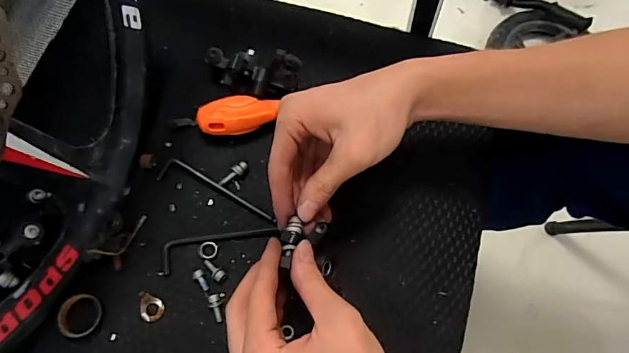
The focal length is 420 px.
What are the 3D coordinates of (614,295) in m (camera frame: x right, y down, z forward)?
(0.583, 0.233, 0.836)

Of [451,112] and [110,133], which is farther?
[110,133]

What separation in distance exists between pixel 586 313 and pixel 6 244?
932 mm

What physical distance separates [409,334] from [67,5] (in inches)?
19.38

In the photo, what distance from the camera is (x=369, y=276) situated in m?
0.348

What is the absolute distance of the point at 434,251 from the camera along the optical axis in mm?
359

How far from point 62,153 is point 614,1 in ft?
4.053

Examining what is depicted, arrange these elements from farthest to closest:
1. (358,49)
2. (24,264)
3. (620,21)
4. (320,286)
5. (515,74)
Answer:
(620,21) > (358,49) > (24,264) > (515,74) > (320,286)

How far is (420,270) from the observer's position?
0.353m

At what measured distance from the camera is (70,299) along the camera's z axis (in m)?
0.322

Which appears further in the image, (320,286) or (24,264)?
(24,264)

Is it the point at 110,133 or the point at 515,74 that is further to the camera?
the point at 110,133

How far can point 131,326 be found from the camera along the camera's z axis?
323 mm

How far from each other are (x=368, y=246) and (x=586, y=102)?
18.7cm

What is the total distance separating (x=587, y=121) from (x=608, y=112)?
0.013 metres

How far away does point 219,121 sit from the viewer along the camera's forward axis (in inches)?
14.15

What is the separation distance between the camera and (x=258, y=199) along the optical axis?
0.366m

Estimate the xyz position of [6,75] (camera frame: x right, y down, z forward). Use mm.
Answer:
(-173, -57, 232)

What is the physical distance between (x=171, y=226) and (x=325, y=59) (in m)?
0.214

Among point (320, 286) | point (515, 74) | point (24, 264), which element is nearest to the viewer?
point (320, 286)

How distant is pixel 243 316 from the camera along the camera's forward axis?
0.257 meters

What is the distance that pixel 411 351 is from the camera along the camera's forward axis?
0.332 metres

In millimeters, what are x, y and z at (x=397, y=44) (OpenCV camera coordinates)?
(81, -131, 422)
